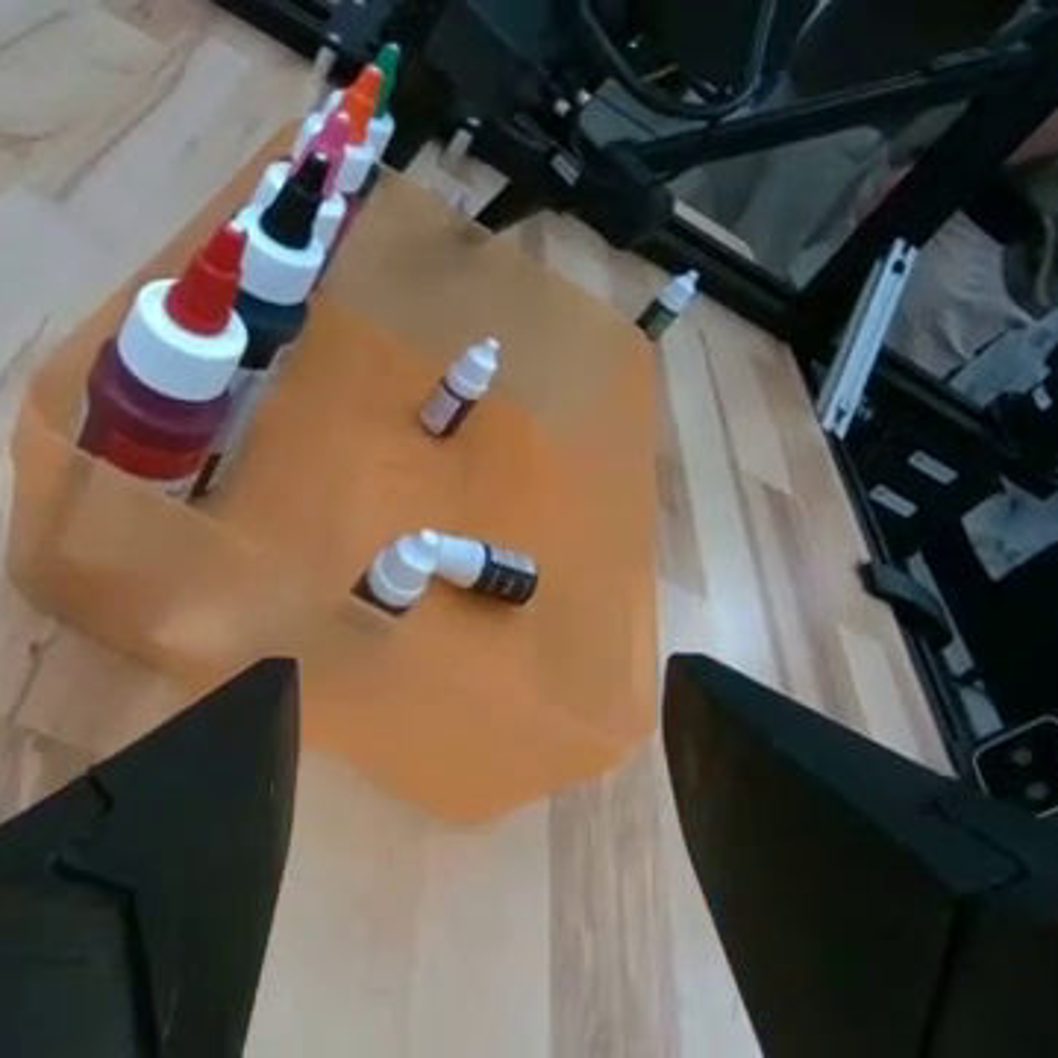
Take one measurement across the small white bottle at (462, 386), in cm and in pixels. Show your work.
Real size ≈ 4.8 cm
Opposite edges: (429, 431), (496, 342)
Apparent size = √((496 − 429)² + (431 − 342)²) = 111 px
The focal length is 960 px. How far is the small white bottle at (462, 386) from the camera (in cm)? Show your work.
Distance from the camera = focal length × real size ÷ apparent size = 960 × 4.8 ÷ 111 = 41.5 cm
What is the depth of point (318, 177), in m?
0.257
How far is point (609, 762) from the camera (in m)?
0.248
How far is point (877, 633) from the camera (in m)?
0.509
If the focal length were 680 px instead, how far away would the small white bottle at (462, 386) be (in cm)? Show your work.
Distance from the camera = focal length × real size ÷ apparent size = 680 × 4.8 ÷ 111 = 29.4 cm
